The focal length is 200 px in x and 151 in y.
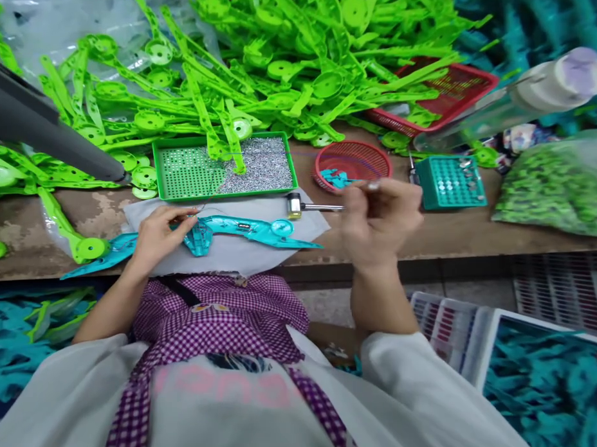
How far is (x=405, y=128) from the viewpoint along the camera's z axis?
49.1 cm

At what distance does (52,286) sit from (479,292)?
2.188 m

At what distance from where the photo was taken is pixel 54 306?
0.471 meters

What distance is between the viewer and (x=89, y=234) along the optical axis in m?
0.265

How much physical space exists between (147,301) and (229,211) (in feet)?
0.956

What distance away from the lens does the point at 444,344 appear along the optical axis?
1109 mm

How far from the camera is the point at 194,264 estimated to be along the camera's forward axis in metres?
0.328

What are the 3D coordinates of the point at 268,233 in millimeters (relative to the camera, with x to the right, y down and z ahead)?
(-56, 25, 381)

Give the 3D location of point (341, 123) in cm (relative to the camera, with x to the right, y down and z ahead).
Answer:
(8.2, -28.3, 49.1)

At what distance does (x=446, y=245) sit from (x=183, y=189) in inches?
21.41

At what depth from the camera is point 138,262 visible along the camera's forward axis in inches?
8.94

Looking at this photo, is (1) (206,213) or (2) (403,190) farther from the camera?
(1) (206,213)

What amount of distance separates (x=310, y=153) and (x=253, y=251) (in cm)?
28.9

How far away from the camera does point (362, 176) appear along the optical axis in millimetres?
474

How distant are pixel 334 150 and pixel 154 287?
21.19 inches

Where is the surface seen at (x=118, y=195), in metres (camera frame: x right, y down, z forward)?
(-0.321, -0.068, 0.291)

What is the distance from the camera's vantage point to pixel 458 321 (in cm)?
109.9

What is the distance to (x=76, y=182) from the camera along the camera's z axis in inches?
9.98

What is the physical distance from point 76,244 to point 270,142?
1.369 ft

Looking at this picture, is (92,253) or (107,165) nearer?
(107,165)
